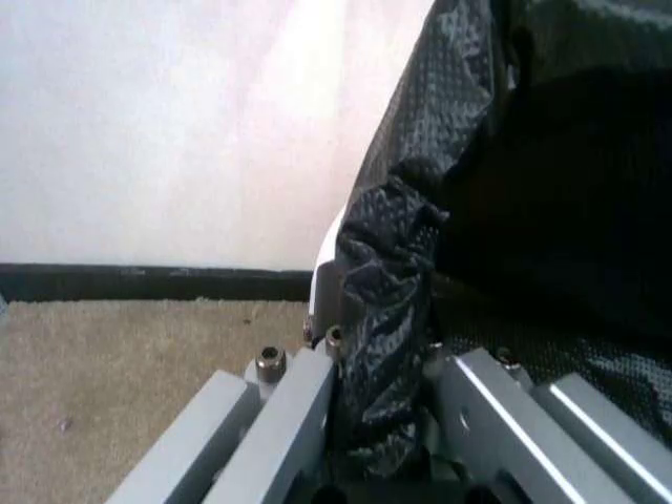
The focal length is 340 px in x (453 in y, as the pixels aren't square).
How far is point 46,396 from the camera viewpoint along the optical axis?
43.3 centimetres

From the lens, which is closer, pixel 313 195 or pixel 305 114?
pixel 305 114

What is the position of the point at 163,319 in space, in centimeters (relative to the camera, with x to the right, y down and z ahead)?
(-25.7, 7.8, 51.1)

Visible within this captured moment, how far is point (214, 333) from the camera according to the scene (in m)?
0.512

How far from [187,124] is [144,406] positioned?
281 millimetres

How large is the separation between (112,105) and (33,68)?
6.9 centimetres

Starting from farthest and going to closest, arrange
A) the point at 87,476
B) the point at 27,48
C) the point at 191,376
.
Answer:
the point at 191,376
the point at 87,476
the point at 27,48

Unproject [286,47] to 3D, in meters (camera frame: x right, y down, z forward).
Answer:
(-0.047, -0.154, 0.341)

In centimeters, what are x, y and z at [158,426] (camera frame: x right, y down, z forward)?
(-22.5, 17.0, 43.3)

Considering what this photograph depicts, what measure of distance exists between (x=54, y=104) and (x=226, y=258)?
0.773ft

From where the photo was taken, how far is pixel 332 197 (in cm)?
45.4

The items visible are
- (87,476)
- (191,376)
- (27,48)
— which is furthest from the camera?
(191,376)

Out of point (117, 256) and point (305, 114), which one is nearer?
point (305, 114)

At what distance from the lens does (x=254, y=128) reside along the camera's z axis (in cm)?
38.8

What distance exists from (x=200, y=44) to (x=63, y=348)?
37.8 cm

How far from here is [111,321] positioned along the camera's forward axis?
49.7cm

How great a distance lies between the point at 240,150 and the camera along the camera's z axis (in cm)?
40.2

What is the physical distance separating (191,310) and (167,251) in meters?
0.082

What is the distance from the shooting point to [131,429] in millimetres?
427

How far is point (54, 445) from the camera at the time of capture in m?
0.405

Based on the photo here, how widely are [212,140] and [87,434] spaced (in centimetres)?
31.5

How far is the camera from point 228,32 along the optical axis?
1.076 feet

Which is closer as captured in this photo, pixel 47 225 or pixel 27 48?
pixel 27 48
